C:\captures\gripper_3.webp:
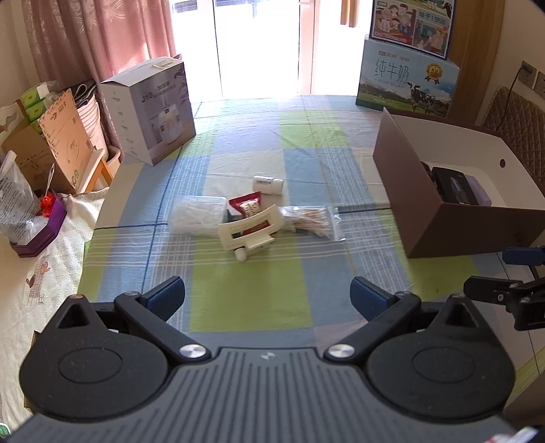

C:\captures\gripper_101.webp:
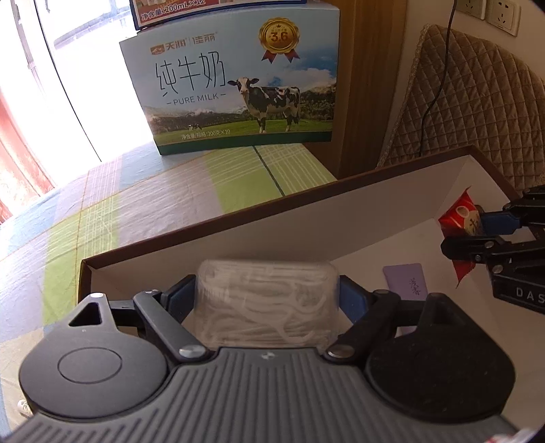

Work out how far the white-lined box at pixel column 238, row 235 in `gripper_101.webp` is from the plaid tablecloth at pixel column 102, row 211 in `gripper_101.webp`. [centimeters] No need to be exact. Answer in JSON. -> {"result_cm": 27}
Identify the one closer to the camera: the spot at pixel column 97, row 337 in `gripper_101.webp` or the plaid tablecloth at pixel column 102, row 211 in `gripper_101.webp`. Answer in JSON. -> {"result": "spot at pixel column 97, row 337 in `gripper_101.webp`"}
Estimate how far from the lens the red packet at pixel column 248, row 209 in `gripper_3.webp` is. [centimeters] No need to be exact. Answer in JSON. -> {"result_cm": 36}
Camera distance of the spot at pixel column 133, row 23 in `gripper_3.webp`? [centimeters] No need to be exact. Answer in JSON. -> {"result_cm": 96}
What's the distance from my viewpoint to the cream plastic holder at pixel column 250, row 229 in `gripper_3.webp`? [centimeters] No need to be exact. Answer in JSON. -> {"result_cm": 33}
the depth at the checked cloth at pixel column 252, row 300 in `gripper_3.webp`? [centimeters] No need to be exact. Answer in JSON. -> {"result_cm": 30}
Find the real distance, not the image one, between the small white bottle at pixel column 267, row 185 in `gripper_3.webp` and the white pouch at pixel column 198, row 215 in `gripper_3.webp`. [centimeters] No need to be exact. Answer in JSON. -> {"result_cm": 12}
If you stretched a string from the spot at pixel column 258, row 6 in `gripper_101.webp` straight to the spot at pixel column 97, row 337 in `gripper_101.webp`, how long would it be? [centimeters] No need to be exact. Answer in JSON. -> {"result_cm": 33}
